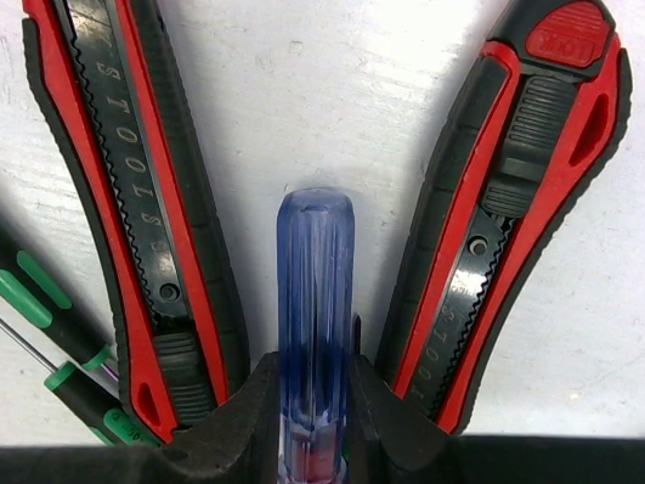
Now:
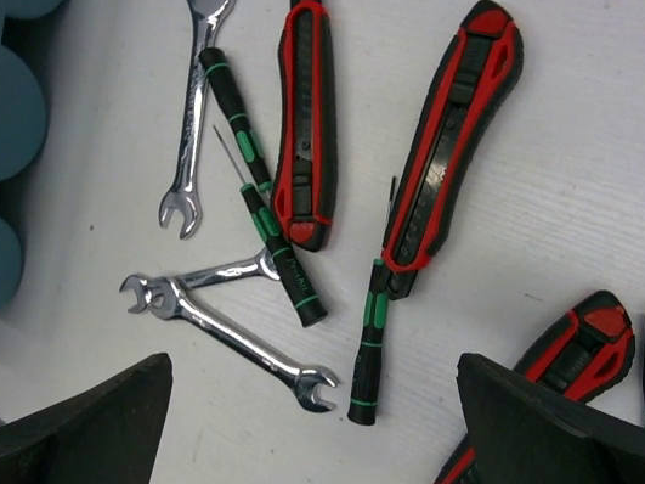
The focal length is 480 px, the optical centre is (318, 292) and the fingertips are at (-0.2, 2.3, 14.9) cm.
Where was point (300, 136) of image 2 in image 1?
[152, 277]
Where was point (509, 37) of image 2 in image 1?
[611, 73]
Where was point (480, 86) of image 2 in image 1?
[545, 184]
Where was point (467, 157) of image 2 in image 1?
[506, 300]
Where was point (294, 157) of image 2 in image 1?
[151, 319]
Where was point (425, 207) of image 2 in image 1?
[433, 378]
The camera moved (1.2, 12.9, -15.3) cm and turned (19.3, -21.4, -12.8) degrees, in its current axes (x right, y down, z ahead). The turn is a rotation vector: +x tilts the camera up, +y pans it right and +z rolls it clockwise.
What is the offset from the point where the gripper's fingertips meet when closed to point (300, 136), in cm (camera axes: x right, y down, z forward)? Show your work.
Same point in image 1: (152, 277)
Lens distortion: small
Without the rotation = (152, 277) rotated by (-19.3, 21.4, 12.8) degrees = (324, 424)
Parallax in y = 424 - 136 = 288 px
Pixels from centre = 424 - 292 = 132 px
Depth = (focal length × move down - pixels from centre × move ahead) / parallax = (480 × 12.9 - 132 × (-15.3)) / 288 = (6192 - (-2019.6)) / 288 = 8211.6 / 288 = 28.5 cm
Right of the camera = (x - centre x) × depth / focal length = (300 - 318) × 28.5 / 480 = -1.1 cm
Down from the camera = (y - centre y) × depth / focal length = (136 - 292) × 28.5 / 480 = -9.3 cm
Offset = (right, down, depth) - fingertips = (-1.1, -9.3, 28.5) - (-0.2, 2.3, 14.9) = (-0.9, -11.6, 13.6) cm
Between the fingers? no
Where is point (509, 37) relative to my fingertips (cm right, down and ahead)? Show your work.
Same point in image 1: (611, 73)
Lens distortion: small
Without the rotation = (611, 73) rotated by (-19.3, 21.4, 12.8) degrees = (944, 313)
Parallax in x = 944 - 509 = 435 px
Pixels from centre = 944 - 318 = 626 px
Depth = (focal length × move right - pixels from centre × move ahead) / parallax = (480 × 1.2 - 626 × (-15.3)) / 435 = (576 - (-9577.8)) / 435 = 10153.8 / 435 = 23.3 cm
Right of the camera ≈ 9.5 cm
Down from the camera ≈ -12.5 cm
Offset = (right, down, depth) - fingertips = (9.5, -12.5, 23.3) - (-0.2, 2.3, 14.9) = (9.7, -14.8, 8.4) cm
Between the fingers? no
